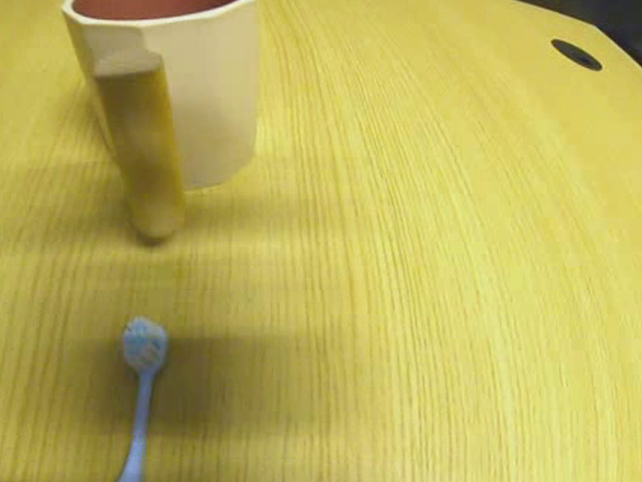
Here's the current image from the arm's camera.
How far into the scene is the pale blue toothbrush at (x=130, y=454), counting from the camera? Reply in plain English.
From the viewpoint of this photo, the pale blue toothbrush at (x=130, y=454) is 145 millimeters away.
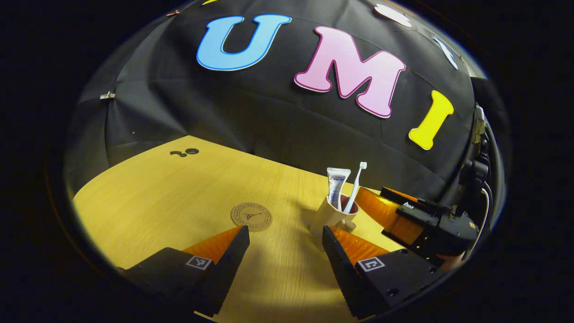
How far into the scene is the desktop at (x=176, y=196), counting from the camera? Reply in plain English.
From the viewpoint of this photo, the desktop at (x=176, y=196) is 257 millimeters away.
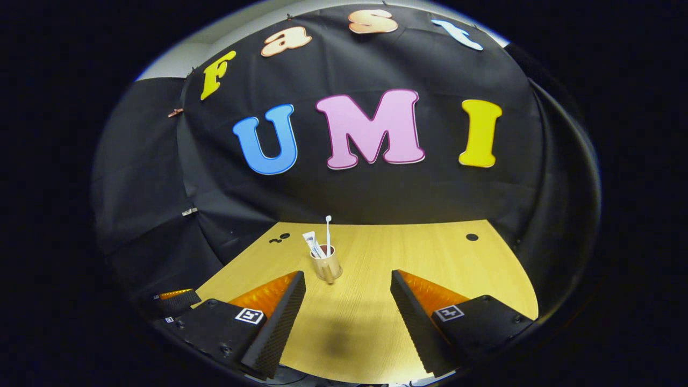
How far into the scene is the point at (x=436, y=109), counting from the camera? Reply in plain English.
From the viewpoint of this photo, the point at (x=436, y=109) is 458 millimeters away.
